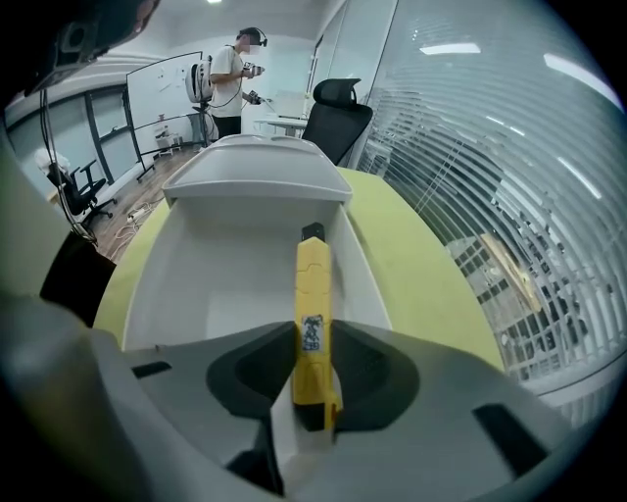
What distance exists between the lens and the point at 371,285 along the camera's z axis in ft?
0.341

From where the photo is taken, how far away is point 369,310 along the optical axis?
0.105 metres

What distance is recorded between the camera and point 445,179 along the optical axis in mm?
291

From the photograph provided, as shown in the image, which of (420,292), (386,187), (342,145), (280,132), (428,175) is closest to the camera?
(420,292)

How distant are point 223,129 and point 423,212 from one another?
1745mm

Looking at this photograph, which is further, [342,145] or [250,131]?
[250,131]

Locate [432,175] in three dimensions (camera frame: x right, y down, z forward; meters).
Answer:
(0.335, -0.211, 0.326)

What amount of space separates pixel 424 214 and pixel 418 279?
0.909ft

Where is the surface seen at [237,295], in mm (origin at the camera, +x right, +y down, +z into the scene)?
(-74, 45, 130)

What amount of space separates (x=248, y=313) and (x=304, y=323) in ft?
0.191

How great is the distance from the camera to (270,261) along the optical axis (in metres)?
0.162

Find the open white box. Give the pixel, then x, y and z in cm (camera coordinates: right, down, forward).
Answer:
(235, 284), at (-7.9, 3.6, 13.6)

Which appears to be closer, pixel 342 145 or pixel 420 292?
pixel 420 292

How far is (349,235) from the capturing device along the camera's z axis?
0.134 m

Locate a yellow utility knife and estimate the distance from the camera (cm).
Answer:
(313, 295), 10.1 cm

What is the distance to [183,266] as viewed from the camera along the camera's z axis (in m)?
0.128

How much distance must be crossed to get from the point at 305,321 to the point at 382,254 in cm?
16.9

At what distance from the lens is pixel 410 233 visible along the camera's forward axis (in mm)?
279

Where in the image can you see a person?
[233,83]

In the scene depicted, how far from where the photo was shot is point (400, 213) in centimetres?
33.0
